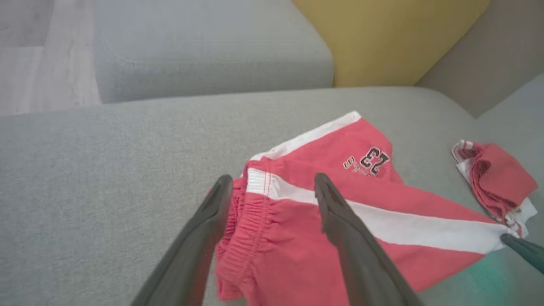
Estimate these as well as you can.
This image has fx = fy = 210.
From where the camera stands, is the spot at pixel x=216, y=229 or the spot at pixel x=463, y=120 closer? The spot at pixel x=216, y=229 is the nearer one.
Can you estimate how far the spot at pixel x=491, y=78 is from the spot at pixel x=216, y=229? About 832 millimeters apart.
which one closer to camera, the spot at pixel x=491, y=78 or the spot at pixel x=131, y=167? The spot at pixel x=131, y=167 is in front.
Now find how far the spot at pixel x=258, y=98 is from the spot at pixel x=131, y=167. About 209 millimeters.
Guess how far the spot at pixel x=418, y=99 is from the lens. It's roughly 499 millimeters from the lens.
